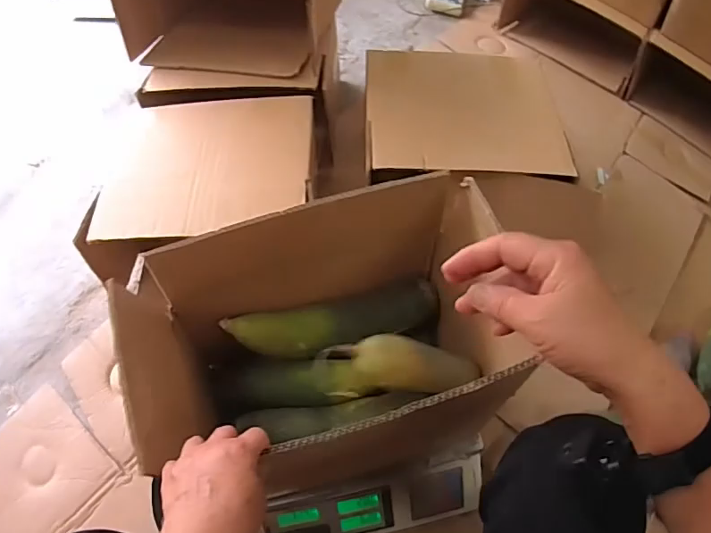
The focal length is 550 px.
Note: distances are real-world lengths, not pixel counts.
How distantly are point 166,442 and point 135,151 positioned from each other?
33.52 inches

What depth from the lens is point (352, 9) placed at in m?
1.446

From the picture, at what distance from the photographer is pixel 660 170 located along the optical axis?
43.96 inches

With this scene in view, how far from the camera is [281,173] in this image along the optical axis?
80.4 cm

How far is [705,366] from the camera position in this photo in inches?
32.68

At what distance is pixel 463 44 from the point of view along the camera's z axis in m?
1.331

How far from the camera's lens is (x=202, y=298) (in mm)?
604

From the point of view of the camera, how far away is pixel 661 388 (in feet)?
0.864

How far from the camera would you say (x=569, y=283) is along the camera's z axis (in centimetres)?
29.6

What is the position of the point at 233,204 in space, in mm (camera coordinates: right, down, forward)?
(-169, -90, 762)

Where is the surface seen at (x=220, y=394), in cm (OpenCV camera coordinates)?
(-16.7, 15.8, 65.4)

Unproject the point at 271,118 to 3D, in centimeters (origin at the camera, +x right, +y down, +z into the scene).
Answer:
(-13.6, -25.1, 89.5)

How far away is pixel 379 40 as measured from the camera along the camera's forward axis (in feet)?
4.412
